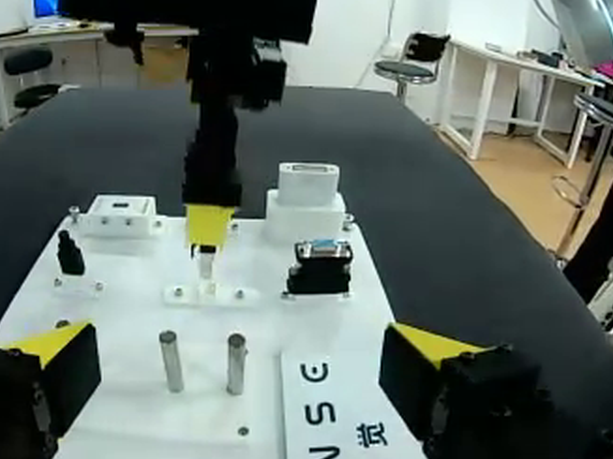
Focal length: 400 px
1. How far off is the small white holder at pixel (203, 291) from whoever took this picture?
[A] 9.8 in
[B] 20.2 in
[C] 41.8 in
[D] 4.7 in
[A] 9.8 in
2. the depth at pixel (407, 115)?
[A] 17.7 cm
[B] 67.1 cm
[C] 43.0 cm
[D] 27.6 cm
[B] 67.1 cm
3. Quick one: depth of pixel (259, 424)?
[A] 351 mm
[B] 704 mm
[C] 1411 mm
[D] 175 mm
[D] 175 mm
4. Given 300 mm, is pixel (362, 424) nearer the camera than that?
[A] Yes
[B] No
[A] Yes
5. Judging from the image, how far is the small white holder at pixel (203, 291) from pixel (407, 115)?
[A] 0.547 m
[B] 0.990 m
[A] 0.547 m
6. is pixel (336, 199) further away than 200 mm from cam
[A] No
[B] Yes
[B] Yes
